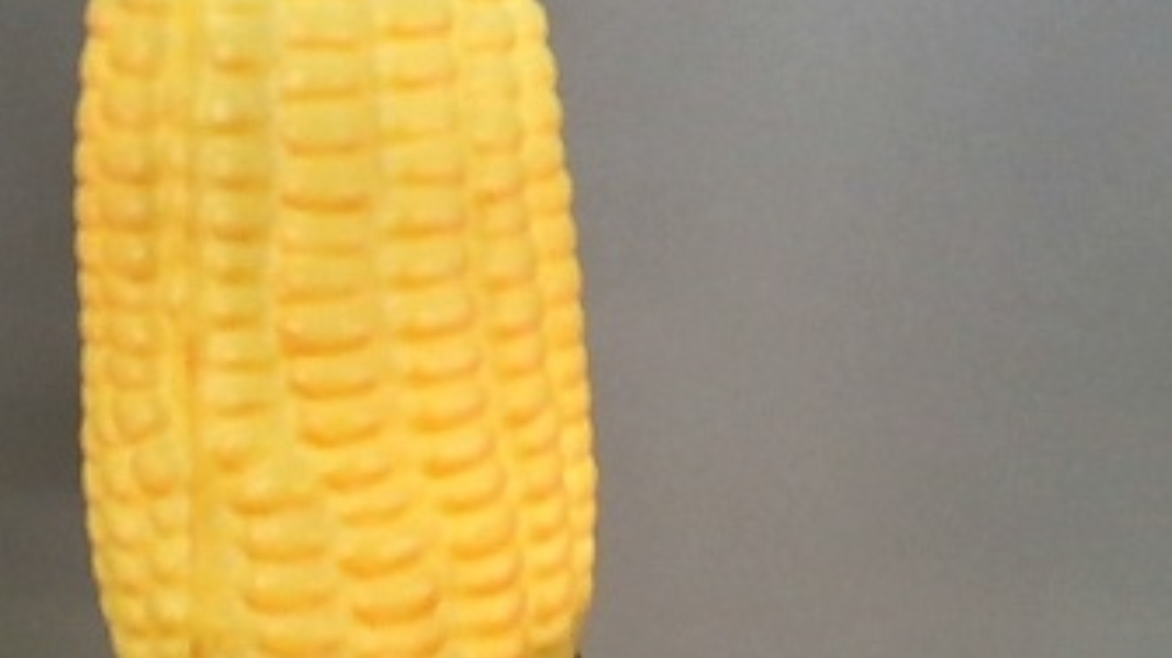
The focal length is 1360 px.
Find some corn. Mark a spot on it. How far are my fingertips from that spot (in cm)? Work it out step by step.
Where the fingertips would meet: at (370, 635), depth ~ 16.4 cm
Corn: at (330, 292), depth ~ 10.8 cm
Ahead = object depth - fingertip depth = 10.8 - 16.4 = -5.6 cm
Right of the fingertips ~ 0.0 cm
Down from the fingertips ~ -4.8 cm
Distance = sqrt(ahead**2 + right**2 + down**2) = sqrt((-5.6)**2 + 0.0**2 + (-4.8)**2) = 7.4 cm
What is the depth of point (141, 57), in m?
0.109
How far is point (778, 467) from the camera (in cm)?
32.7
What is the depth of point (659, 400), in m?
0.322
